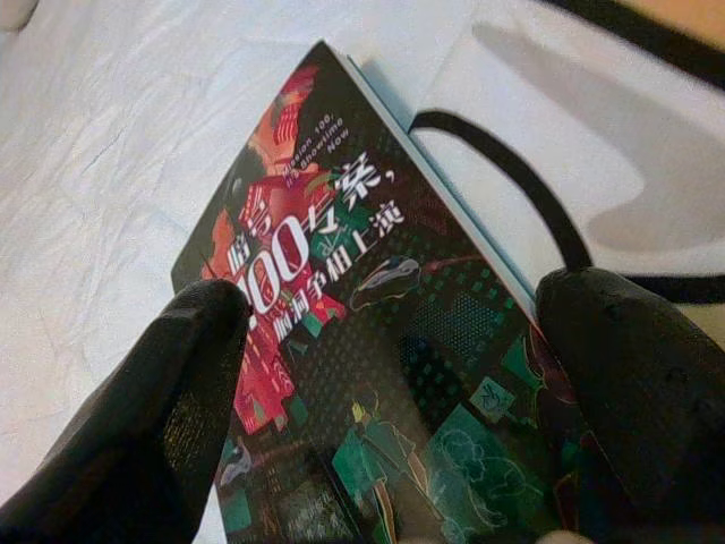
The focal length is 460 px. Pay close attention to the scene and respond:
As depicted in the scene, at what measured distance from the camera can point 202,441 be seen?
71 mm

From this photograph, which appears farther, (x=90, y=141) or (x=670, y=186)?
(x=90, y=141)

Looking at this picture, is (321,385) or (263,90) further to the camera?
(263,90)

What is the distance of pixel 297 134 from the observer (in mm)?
171

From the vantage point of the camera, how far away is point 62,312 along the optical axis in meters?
0.329

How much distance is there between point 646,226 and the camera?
10.1cm

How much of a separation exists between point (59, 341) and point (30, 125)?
0.408m

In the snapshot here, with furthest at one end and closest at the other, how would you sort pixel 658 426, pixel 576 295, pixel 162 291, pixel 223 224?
1. pixel 162 291
2. pixel 223 224
3. pixel 576 295
4. pixel 658 426

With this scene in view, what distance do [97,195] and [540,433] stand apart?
36.1cm

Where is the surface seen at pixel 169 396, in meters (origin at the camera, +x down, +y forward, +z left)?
(0.018, 0.061, 0.026)

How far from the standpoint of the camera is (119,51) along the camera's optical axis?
1.364ft

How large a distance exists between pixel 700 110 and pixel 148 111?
331mm

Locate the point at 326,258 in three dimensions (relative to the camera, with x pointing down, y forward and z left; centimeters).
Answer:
(-0.2, 14.8, 1.2)

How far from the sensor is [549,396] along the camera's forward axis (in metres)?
0.094

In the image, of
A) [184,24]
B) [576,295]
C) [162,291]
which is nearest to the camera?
[576,295]

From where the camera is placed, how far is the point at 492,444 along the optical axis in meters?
0.099

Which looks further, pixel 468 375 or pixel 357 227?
pixel 357 227

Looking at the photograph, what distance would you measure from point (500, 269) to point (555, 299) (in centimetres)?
1.9

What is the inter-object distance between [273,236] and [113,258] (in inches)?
7.01

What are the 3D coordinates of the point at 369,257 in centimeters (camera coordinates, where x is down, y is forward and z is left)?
(-0.2, 13.6, -0.2)

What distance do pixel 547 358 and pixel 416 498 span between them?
47 millimetres

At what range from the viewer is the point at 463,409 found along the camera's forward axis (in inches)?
4.14

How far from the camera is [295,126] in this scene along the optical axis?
17.2cm
